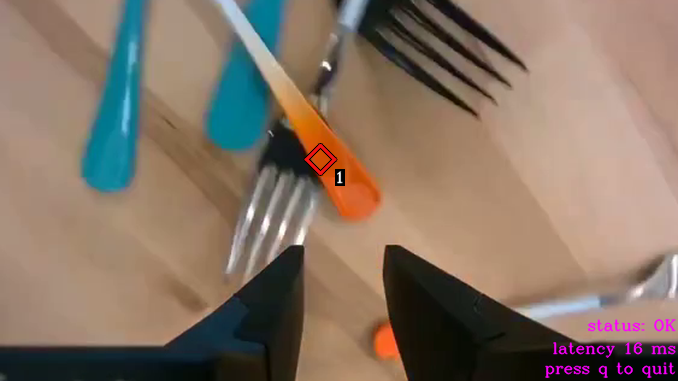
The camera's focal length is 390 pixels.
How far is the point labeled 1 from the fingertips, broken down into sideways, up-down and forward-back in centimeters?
left: 1.0 cm, up: 2.0 cm, forward: 4.4 cm
